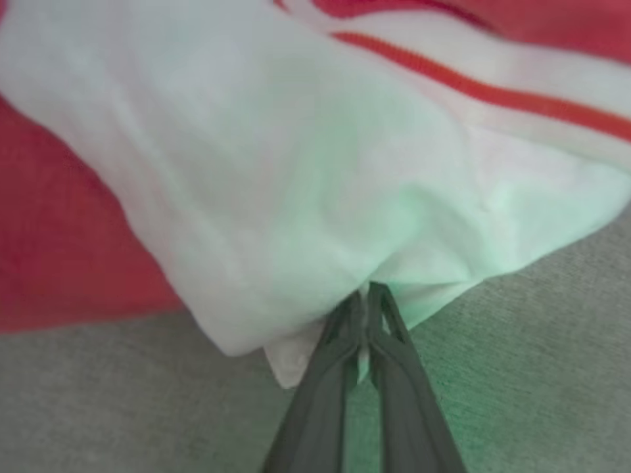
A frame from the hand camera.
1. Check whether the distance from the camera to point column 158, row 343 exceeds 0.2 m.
no
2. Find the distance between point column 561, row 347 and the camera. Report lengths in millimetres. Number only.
105
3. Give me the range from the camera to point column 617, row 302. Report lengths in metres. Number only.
0.107
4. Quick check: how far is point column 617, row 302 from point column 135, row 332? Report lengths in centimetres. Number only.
16.5
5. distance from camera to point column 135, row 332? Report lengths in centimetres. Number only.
10.0
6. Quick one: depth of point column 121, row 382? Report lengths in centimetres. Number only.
10.0
